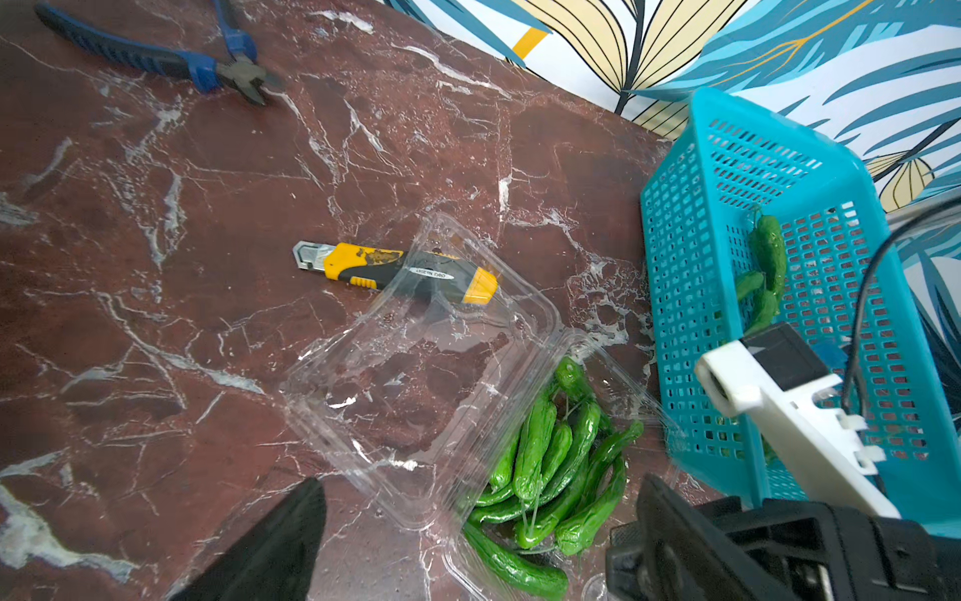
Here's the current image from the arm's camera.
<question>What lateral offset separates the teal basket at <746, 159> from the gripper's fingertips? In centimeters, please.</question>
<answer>29.2 to the right</answer>
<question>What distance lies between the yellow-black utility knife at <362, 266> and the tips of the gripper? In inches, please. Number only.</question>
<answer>7.8</answer>
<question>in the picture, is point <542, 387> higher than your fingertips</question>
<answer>yes</answer>
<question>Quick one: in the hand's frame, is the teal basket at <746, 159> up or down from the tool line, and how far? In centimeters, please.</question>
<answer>5.0 up</answer>
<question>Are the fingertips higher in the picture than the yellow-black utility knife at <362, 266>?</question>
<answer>no</answer>
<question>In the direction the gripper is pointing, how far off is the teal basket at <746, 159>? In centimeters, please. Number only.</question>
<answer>33.1</answer>
